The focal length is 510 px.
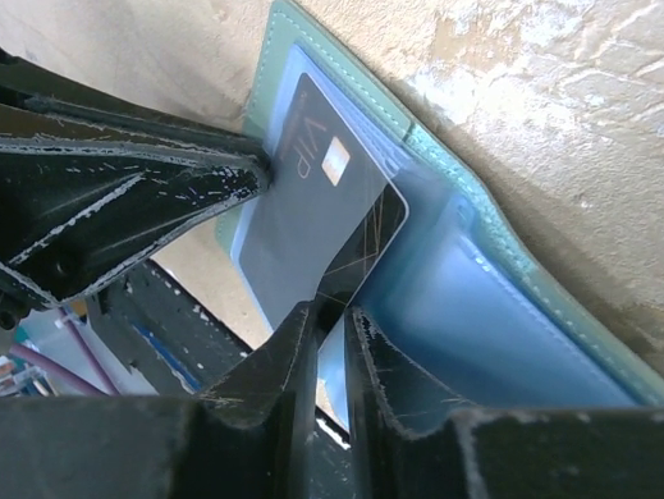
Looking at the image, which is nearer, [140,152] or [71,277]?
[140,152]

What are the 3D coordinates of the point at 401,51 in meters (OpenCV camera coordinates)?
(0.016, -0.047, 0.119)

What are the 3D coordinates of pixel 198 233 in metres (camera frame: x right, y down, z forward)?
(-0.060, -0.007, 0.228)

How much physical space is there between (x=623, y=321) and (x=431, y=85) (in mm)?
67

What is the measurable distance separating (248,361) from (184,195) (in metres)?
0.076

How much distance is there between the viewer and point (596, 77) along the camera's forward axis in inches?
3.62

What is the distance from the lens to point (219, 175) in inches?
6.02

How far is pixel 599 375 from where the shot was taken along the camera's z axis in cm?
10.2

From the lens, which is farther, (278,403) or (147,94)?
(147,94)

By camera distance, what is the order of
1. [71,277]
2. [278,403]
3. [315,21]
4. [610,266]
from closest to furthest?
1. [278,403]
2. [610,266]
3. [315,21]
4. [71,277]

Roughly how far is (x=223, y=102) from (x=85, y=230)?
0.064m

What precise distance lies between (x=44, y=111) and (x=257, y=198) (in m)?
0.068

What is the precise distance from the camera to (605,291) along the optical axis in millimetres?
105

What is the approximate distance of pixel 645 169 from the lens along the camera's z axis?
0.092m

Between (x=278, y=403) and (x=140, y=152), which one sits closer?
(x=278, y=403)

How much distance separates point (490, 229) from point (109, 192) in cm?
10.7

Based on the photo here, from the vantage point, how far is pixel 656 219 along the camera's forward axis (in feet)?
0.307

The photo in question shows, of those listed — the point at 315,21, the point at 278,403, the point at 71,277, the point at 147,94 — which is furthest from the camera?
the point at 147,94

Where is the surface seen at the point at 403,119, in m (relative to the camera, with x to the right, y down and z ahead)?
(0.017, -0.031, 0.119)

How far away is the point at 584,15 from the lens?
9.0cm

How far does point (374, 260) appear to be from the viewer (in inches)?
5.35

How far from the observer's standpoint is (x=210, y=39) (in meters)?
0.169

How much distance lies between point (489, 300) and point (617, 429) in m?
0.084
